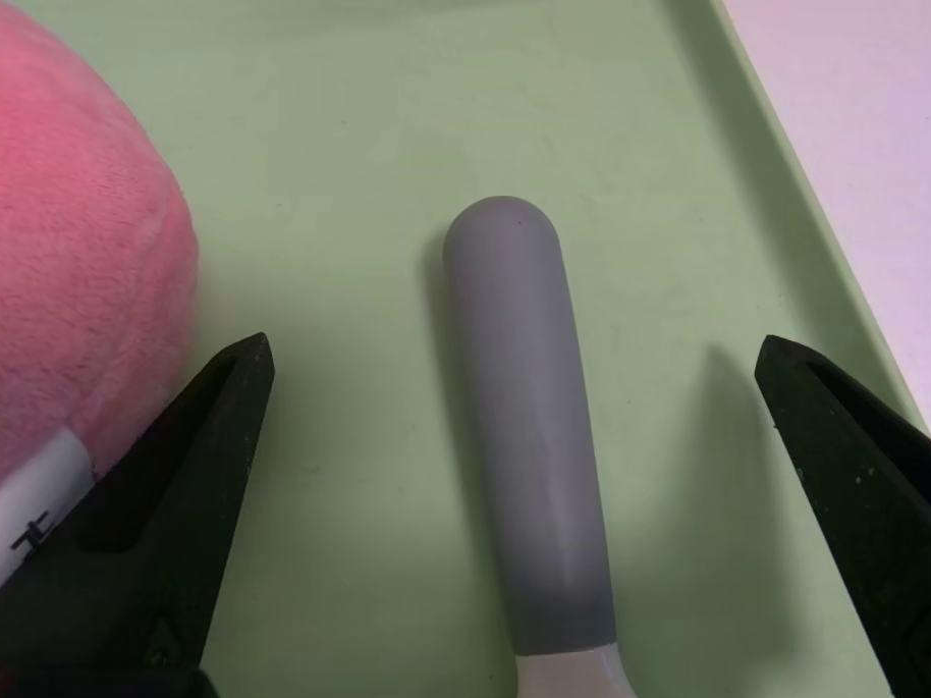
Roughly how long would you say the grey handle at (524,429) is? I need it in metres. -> 0.084 metres.
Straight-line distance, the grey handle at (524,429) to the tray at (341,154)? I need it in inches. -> 3.4 inches.
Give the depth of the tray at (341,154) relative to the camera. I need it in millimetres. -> 158 millimetres.
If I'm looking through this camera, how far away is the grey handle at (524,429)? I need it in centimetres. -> 11.6 centimetres.
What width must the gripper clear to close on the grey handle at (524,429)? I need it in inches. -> 0.9 inches.
